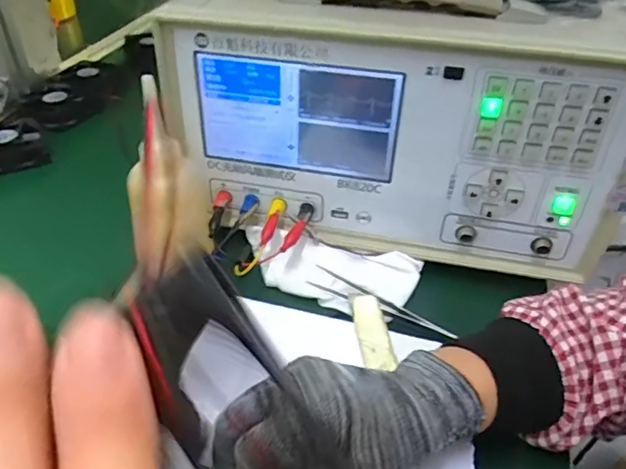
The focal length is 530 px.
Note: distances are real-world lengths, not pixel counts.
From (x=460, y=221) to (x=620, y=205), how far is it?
0.364ft

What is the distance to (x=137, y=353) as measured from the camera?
0.106 m

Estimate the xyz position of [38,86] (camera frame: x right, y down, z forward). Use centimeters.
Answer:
(-36.4, -19.6, 69.4)

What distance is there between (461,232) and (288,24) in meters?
0.211

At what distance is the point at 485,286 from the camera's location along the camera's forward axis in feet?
1.446

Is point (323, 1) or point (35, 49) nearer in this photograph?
point (323, 1)

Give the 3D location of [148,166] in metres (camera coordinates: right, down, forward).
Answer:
(-0.125, -0.052, 0.398)

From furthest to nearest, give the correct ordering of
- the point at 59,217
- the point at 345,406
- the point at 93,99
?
the point at 93,99 → the point at 59,217 → the point at 345,406

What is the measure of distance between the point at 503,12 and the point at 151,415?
1.241 ft

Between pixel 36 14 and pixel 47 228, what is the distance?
0.322m

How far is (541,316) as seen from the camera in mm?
333

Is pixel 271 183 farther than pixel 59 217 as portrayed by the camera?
No

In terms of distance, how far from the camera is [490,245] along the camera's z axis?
0.435 meters

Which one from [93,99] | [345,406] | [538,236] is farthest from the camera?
[93,99]

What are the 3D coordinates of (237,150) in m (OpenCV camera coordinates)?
(-0.063, -0.070, 0.439)

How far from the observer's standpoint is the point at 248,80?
40.0 cm

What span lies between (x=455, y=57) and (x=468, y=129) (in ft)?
0.174

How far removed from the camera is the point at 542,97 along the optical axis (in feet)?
1.163

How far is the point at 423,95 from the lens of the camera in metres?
0.375

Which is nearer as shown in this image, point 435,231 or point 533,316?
point 533,316

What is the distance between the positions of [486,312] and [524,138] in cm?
14.2

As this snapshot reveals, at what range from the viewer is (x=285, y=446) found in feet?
0.810

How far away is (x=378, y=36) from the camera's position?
352 millimetres
